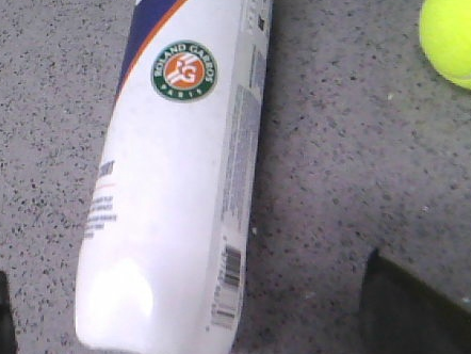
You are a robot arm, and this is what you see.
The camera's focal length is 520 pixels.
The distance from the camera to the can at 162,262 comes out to 0.193 meters.
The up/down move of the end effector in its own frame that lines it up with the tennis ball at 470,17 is 0.049 meters up.
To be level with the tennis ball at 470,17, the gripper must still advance 0.133 meters.
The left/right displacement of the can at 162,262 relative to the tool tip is 0.008 meters left.
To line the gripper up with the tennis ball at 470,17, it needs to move 0.124 meters right.
